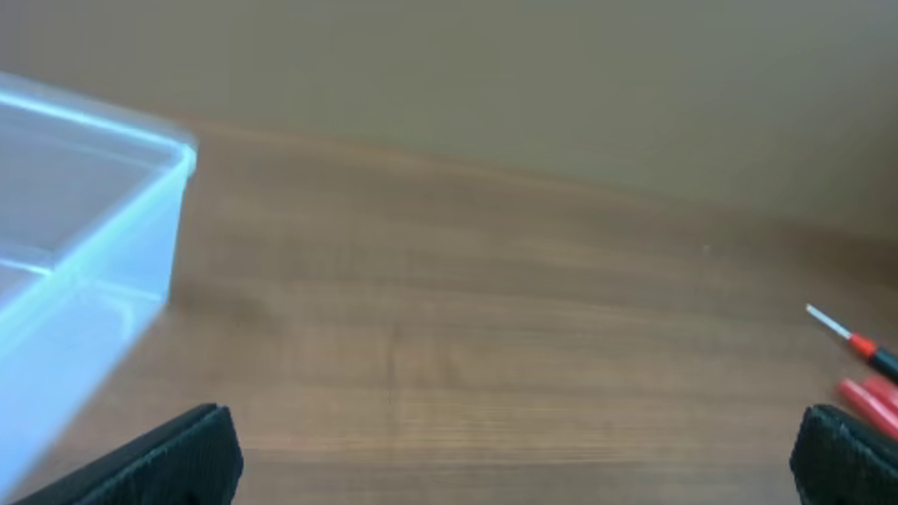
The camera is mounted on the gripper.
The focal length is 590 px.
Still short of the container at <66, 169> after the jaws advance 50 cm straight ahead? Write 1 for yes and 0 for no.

0

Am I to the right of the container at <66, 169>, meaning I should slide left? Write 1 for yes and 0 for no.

1

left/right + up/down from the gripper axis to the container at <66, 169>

24.1 cm to the left, then 3.8 cm down

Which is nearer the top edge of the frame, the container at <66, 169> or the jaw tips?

the container at <66, 169>

